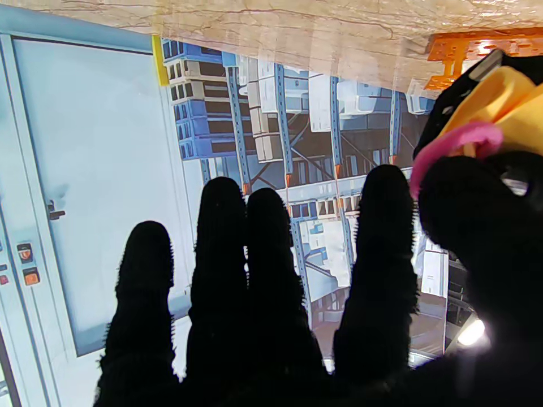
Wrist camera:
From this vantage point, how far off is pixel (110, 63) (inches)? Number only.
15.7
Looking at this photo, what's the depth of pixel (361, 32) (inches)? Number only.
14.8
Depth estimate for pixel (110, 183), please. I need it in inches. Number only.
16.1
